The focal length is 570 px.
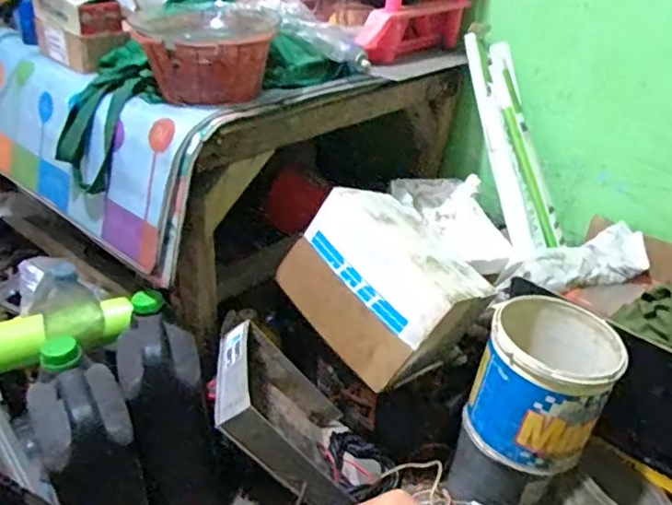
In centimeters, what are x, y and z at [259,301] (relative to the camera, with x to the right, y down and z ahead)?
(-14.2, 9.1, 105.4)

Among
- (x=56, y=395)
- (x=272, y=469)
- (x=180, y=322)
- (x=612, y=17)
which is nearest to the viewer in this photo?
(x=56, y=395)

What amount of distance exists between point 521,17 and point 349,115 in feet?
1.38

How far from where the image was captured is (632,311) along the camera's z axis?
2.994 ft

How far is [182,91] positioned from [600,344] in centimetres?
72.8

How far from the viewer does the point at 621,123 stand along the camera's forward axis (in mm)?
1109

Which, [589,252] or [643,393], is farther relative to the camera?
[589,252]

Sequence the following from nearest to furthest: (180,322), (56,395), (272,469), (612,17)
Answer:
(56,395)
(272,469)
(180,322)
(612,17)

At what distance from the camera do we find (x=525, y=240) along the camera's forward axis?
3.672 feet

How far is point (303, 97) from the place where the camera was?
872 mm

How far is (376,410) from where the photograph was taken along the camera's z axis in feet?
3.34

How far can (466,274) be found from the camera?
0.91 m

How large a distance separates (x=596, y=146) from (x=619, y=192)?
104 millimetres

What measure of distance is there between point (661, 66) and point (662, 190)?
0.23 meters

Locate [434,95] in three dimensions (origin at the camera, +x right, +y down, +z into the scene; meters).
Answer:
(0.206, -0.330, 1.195)

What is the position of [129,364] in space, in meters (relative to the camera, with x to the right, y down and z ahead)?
(-0.295, 0.160, 0.813)

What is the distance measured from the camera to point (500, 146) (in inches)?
43.86

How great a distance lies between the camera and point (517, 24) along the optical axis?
1137 mm

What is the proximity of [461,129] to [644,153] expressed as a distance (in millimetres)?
380

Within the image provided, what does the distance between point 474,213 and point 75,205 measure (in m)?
0.76

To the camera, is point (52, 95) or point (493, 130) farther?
point (493, 130)

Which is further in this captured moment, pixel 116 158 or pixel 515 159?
pixel 515 159

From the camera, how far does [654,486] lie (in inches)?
34.64
